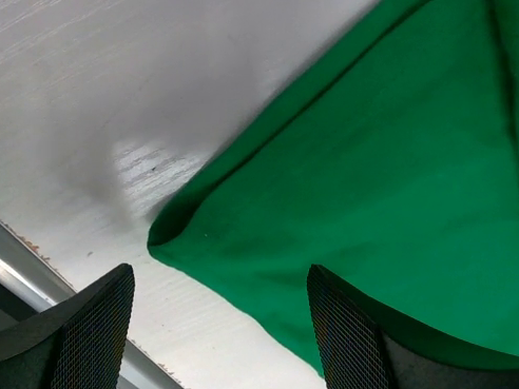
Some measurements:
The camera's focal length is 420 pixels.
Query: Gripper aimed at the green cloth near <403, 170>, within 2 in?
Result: no
